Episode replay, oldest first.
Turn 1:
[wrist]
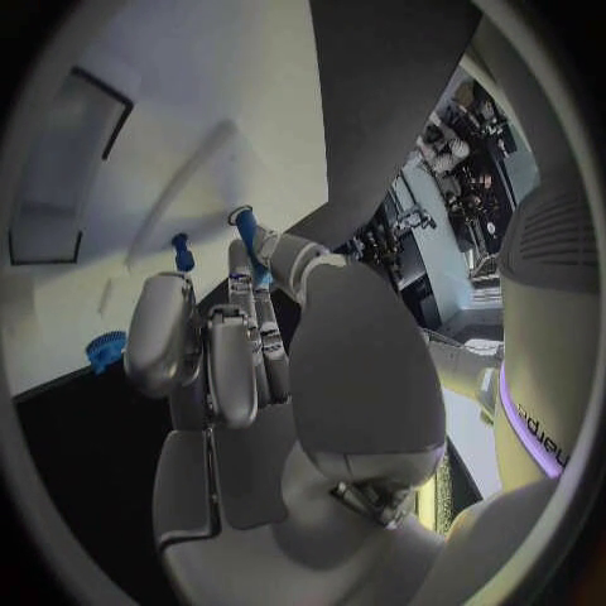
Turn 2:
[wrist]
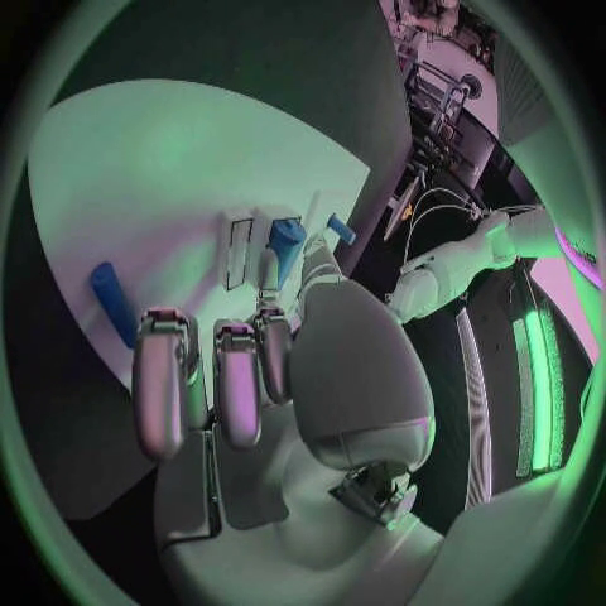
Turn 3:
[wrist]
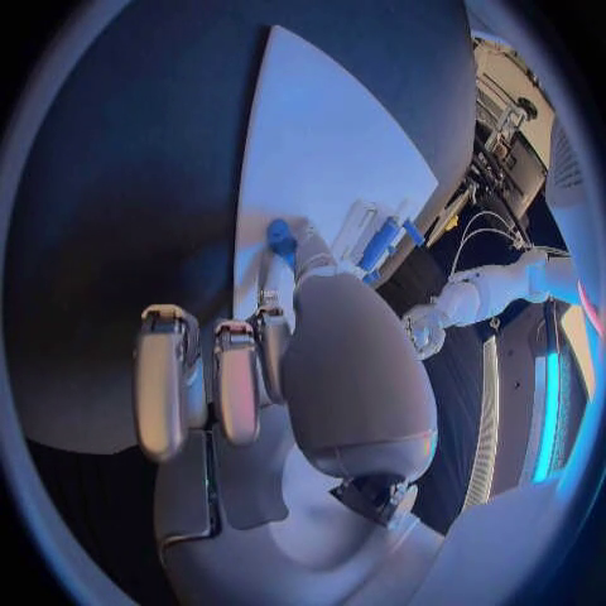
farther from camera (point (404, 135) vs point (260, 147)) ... Point (404, 135).
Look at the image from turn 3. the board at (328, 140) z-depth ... 8.3 cm.
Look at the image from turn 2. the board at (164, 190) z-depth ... 6.9 cm.
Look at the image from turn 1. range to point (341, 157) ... 14.5 cm.
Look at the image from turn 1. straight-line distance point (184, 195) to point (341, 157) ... 14.4 cm.
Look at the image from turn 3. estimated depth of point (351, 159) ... 10.3 cm.
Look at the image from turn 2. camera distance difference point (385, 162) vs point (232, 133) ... 23.6 cm.
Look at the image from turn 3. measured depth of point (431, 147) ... 14.7 cm.
